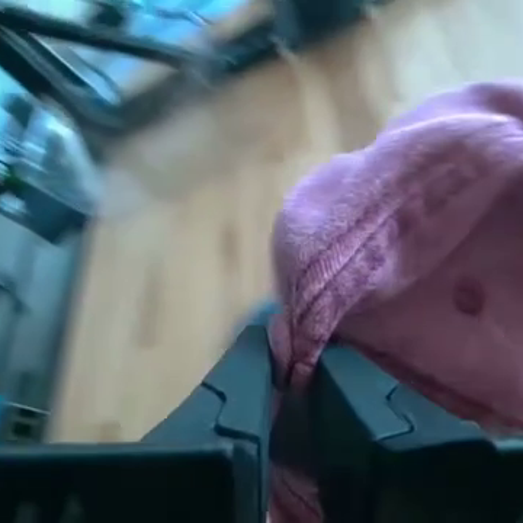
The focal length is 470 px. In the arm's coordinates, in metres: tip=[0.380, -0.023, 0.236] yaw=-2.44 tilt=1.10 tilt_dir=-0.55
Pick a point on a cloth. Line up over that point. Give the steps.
Cloth: at (487, 241)
Going straight down, the gripper lands at: (481, 505)
Error right in the picture ≈ 0.047 m
Error up in the picture ≈ 0.029 m
Picture right, in the arm's axes = (cos(yaw), sin(yaw)) = (cos(-2.44), sin(-2.44)) = (-0.764, -0.645)
Picture up, in the arm's axes = (-sin(yaw), cos(yaw)) = (0.645, -0.764)
Move = error right × picture right + error up × picture up = 0.047 × (-0.764, -0.645) + 0.029 × (0.645, -0.764) = (-0.017, -0.052) m
Goal = tip + move = (0.380, -0.023) + (-0.017, -0.052) = (0.363, -0.075) m
Distance to move = √((-0.017)² + (-0.052)²) = 0.055 m
Lined up to begin with (within 0.02 m)? 0.055 ≥ 0.02, so no
